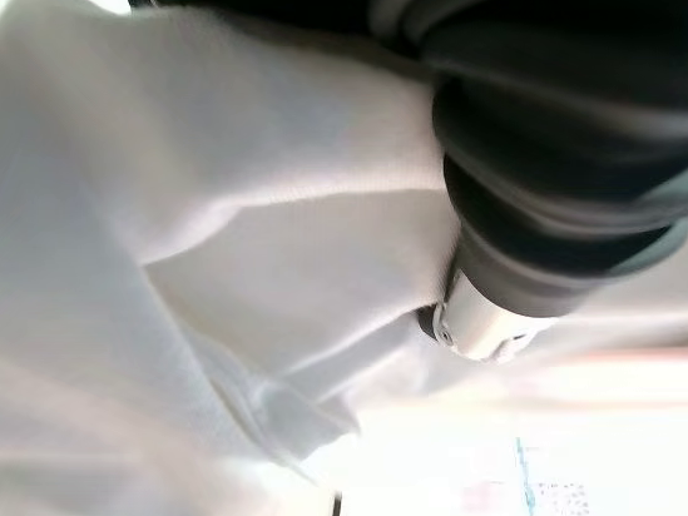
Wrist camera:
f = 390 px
Which of the spot at pixel (212, 129) and the spot at pixel (410, 36) is the camera farther from?
spot at pixel (212, 129)
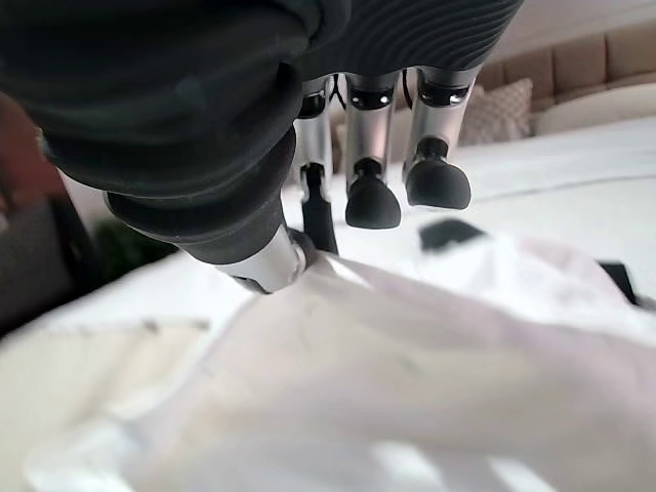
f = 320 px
Which of the spot at pixel (237, 180) and the spot at pixel (272, 321) is the camera farther from?
spot at pixel (272, 321)
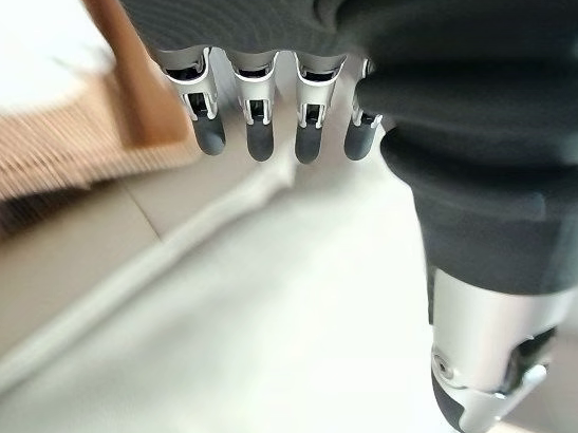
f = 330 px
Which of the spot at pixel (151, 17) and the spot at pixel (13, 328) is the camera farther from?
spot at pixel (13, 328)
